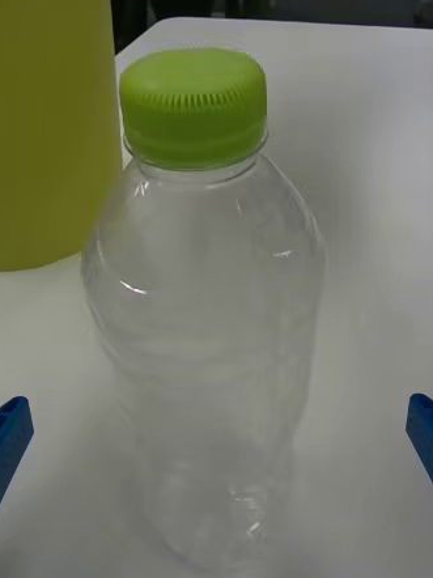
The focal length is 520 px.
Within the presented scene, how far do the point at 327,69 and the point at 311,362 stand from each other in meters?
0.453

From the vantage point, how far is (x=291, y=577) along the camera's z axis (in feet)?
0.726

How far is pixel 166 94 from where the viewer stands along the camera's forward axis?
0.097 m

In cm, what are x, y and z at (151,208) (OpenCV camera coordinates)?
(-1.4, -1.8, 11.2)

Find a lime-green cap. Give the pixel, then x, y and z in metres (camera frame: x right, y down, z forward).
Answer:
(191, 106), at (-0.005, -0.035, 0.096)

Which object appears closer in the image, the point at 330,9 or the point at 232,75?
the point at 232,75

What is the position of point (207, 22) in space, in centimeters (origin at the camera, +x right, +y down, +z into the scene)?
(-1.4, -41.3, 77.5)

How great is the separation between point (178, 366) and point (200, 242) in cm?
3.3

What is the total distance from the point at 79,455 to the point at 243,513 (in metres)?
0.089

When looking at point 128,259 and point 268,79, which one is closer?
point 128,259

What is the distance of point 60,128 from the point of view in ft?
1.038

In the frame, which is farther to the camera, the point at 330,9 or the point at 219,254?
the point at 330,9

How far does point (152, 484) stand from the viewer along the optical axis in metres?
0.254

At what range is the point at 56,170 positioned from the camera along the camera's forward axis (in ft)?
1.093

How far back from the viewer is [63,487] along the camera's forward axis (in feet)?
0.838

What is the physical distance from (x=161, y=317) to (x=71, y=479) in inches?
6.83

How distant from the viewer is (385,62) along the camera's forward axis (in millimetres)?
627

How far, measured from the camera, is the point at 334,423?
0.895 ft
